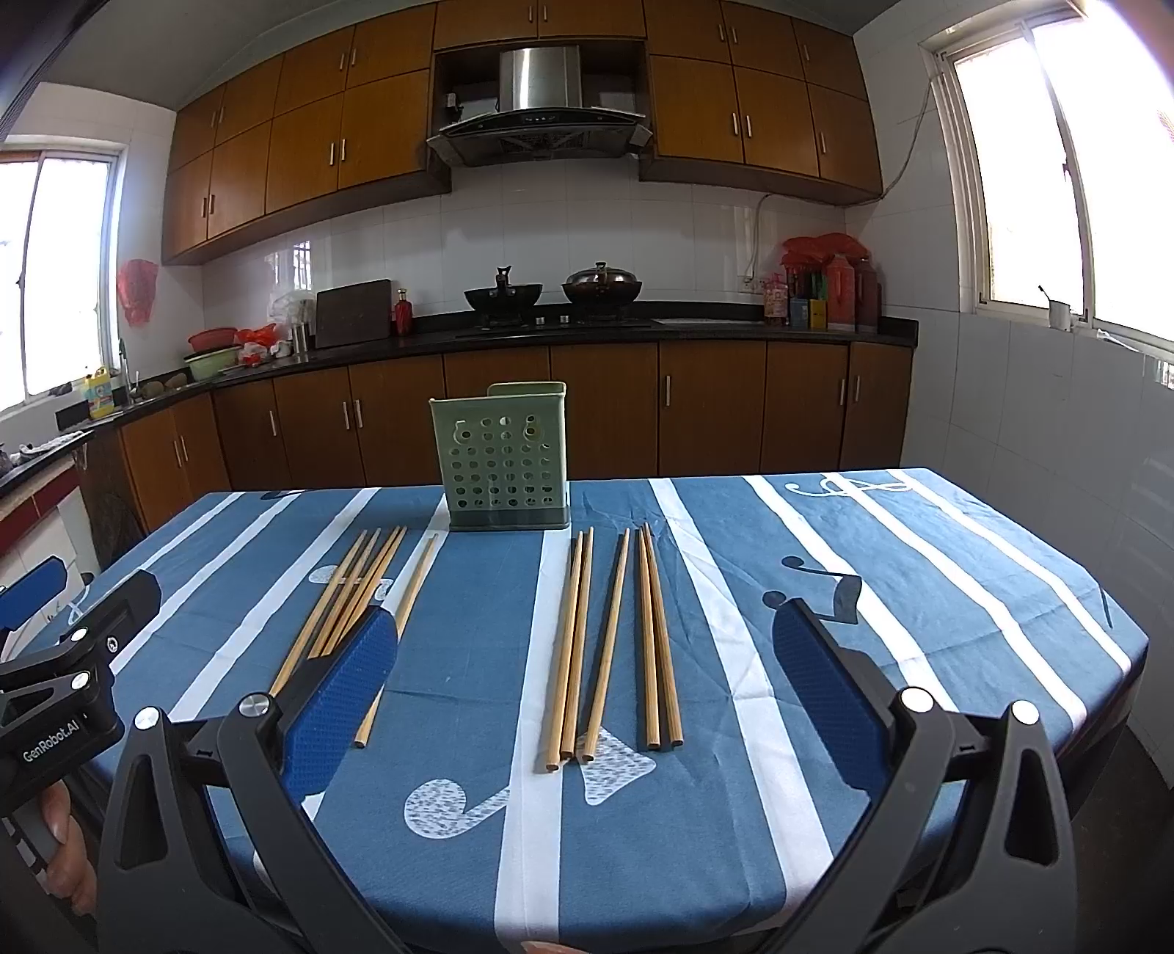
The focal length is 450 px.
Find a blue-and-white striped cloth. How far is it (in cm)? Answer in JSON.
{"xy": [475, 849], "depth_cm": 15.9}
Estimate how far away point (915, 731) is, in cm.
5.3
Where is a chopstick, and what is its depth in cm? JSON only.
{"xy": [621, 561], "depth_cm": 40.4}
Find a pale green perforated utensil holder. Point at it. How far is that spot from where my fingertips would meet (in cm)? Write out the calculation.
Where the fingertips would meet: pixel (590, 601), depth ≈ 12.9 cm
Pale green perforated utensil holder: pixel (503, 442), depth ≈ 43.8 cm
Forward = object depth - fingertip depth = 43.8 - 12.9 = 30.9 cm
Right of the fingertips ≈ -8.2 cm
Down from the fingertips ≈ -7.0 cm
Straight-line distance = sqrt(forward^2 + right^2 + down^2) = sqrt(30.9^2 + (-8.2)^2 + (-7.0)^2) = 32.7 cm
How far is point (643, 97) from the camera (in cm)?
147.3
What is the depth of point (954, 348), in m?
1.292
